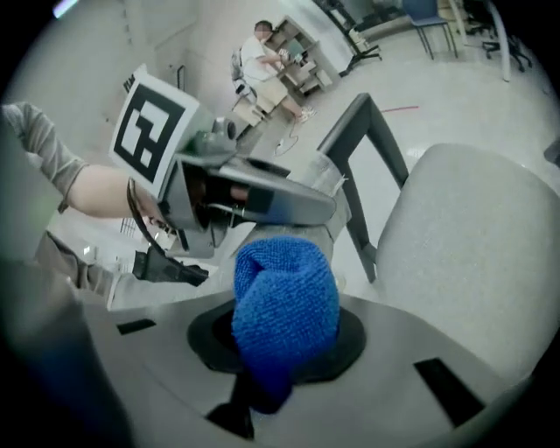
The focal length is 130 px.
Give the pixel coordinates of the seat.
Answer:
(472, 236)

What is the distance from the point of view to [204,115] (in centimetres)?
7.2

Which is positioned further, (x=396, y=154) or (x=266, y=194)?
(x=396, y=154)

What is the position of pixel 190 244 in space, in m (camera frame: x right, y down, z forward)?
(-0.095, 0.024, 0.123)

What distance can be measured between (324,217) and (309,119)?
6.942ft

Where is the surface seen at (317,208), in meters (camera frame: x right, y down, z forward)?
(0.030, -0.010, 0.105)

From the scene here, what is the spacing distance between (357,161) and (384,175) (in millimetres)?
245

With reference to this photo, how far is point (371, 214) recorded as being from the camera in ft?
2.048

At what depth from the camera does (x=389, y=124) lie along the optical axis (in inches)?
26.11

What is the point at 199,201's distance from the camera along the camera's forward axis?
0.093 meters

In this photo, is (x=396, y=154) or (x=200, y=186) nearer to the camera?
(x=200, y=186)

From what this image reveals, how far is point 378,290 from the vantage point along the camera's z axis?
468 millimetres

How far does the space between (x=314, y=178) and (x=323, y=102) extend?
7.435 feet

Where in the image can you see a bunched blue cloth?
[284,305]

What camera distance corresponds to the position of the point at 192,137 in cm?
7.2

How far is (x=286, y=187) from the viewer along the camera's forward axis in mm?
92

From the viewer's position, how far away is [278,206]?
9.8 centimetres

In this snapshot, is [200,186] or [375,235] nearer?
[200,186]

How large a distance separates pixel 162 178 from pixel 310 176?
11.9 cm
